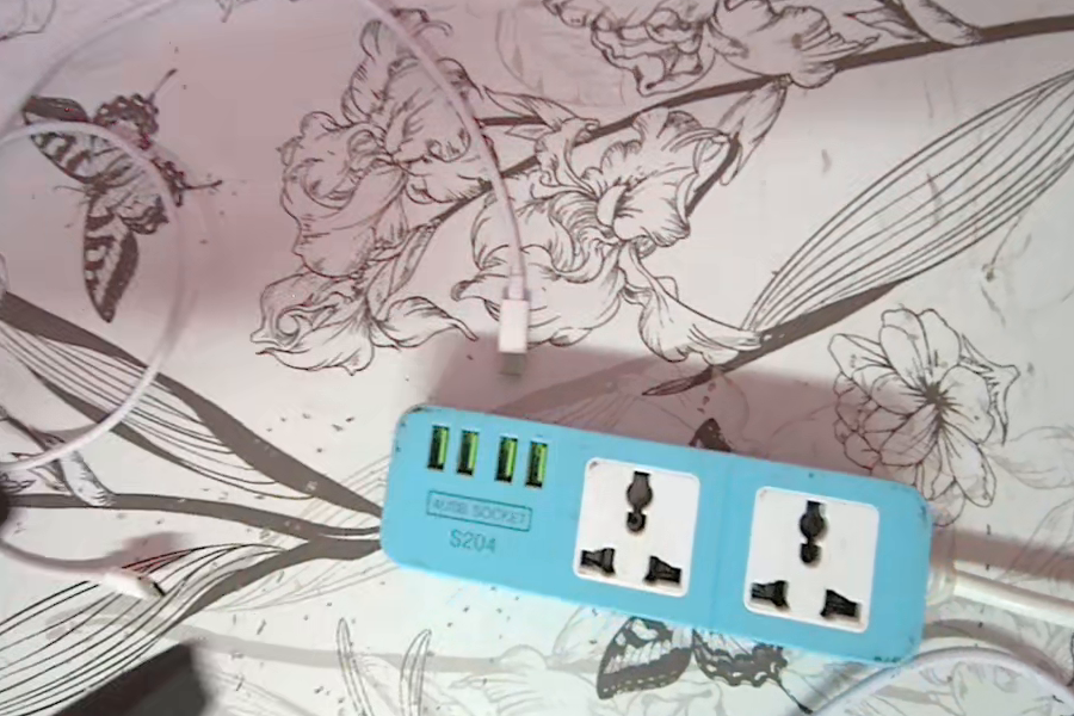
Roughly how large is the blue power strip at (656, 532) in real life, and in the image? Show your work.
Physical size ≈ 15.9 cm
Endpoints: (387, 485), (927, 581)
Size in the image = sqrt((927 - 387)^2 + (581 - 485)^2) = 548 px
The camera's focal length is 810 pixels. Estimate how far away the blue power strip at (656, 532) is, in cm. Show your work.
Distance from the camera = focal length * physical size / size in the image = 810 * 15.9 / 548 = 23.5 cm
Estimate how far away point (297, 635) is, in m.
0.287
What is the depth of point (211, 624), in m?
0.293
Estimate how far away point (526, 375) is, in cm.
28.1
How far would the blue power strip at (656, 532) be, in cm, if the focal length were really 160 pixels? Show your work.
Distance from the camera = focal length * physical size / size in the image = 160 * 15.9 / 548 = 4.6 cm
